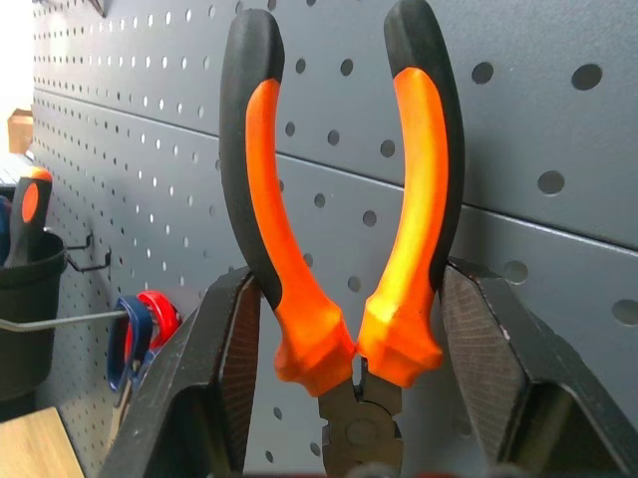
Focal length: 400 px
camera-to-spot at pixel (152, 152) distance = 24.3 cm
the spot at pixel (74, 163) or the spot at pixel (441, 200) in front = the spot at pixel (441, 200)
depth at the spot at pixel (309, 219) = 15.3 cm
the spot at pixel (41, 121) depth = 45.1 cm
lens-to-spot at pixel (539, 364) distance = 6.2 cm
camera-to-spot at pixel (134, 71) distance = 25.4 cm
